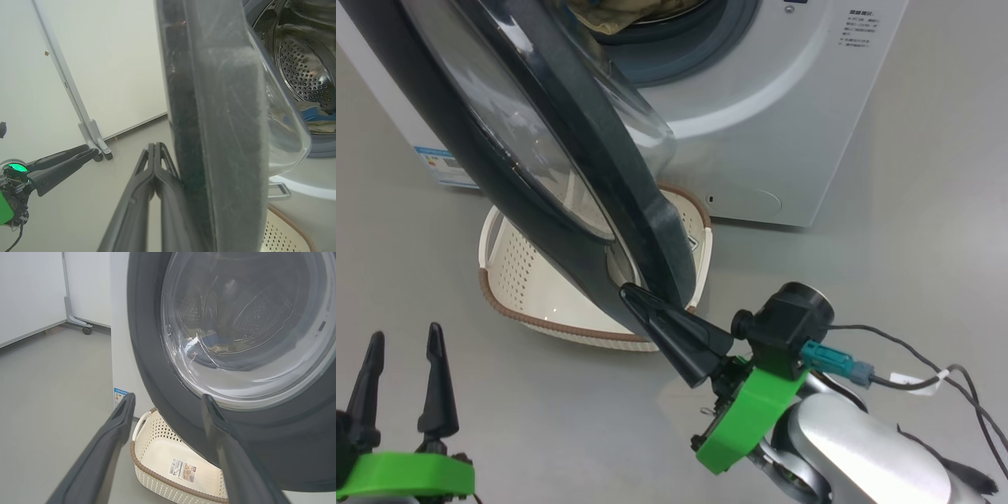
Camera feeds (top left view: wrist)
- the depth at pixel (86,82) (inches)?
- Its depth is about 40.0 inches.
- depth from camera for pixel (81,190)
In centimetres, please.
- Maybe 85.5 centimetres.
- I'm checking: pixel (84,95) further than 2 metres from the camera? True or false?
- false
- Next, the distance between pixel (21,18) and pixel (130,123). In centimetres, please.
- About 82.9 centimetres apart.
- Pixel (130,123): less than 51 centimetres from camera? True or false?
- false
